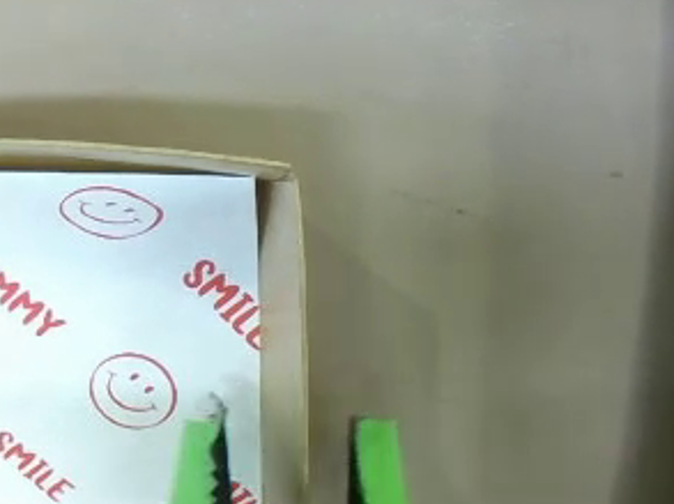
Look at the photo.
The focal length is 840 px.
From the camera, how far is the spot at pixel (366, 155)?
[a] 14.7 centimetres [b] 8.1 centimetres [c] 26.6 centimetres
a
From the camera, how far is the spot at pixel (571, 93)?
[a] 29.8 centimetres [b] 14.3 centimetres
b
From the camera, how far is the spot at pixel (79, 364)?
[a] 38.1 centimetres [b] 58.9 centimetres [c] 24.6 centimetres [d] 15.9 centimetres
d
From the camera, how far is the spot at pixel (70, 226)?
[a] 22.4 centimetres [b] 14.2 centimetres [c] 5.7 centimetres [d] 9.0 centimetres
b
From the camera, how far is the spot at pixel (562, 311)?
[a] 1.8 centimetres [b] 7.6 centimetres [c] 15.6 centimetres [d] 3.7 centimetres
c
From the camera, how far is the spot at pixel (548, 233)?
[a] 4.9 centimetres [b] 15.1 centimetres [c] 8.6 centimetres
b
